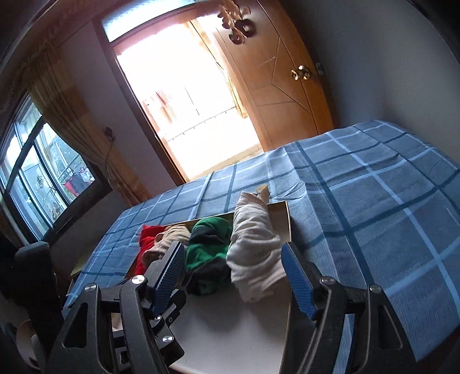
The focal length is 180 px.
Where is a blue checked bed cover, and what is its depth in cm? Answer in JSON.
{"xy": [373, 196], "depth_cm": 21.8}
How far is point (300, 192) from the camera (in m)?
0.309
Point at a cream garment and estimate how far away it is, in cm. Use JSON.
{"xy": [254, 249], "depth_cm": 18.5}
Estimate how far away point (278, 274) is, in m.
0.161
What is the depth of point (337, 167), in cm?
31.8
